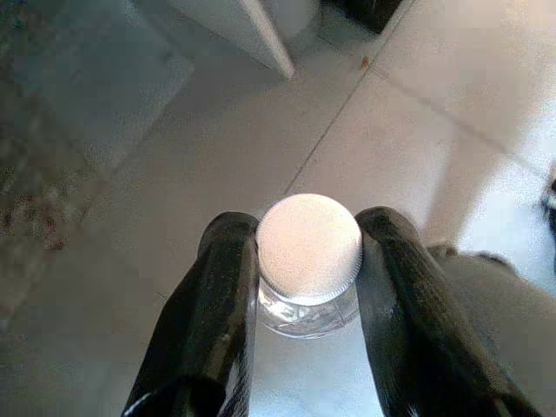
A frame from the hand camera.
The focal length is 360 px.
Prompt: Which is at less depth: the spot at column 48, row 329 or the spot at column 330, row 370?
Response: Looks like the spot at column 330, row 370.

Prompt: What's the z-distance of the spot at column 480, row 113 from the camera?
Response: The spot at column 480, row 113 sits about 60.5cm away.

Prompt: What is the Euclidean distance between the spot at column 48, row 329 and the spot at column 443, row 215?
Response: The distance is about 98.5cm.

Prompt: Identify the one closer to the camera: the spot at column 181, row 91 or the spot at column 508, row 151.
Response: That's the spot at column 508, row 151.

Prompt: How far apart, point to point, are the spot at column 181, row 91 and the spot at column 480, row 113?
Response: They're about 57.7cm apart.

